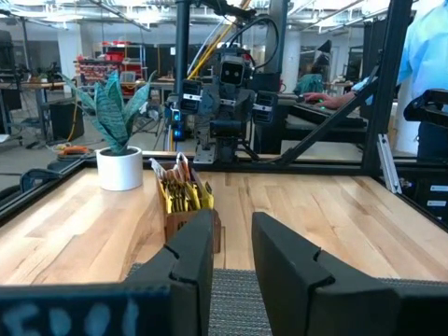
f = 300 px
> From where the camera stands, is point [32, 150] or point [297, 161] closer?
point [297, 161]
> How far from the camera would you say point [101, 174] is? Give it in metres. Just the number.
0.512
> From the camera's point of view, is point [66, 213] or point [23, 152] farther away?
point [23, 152]
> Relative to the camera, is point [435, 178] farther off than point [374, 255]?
yes
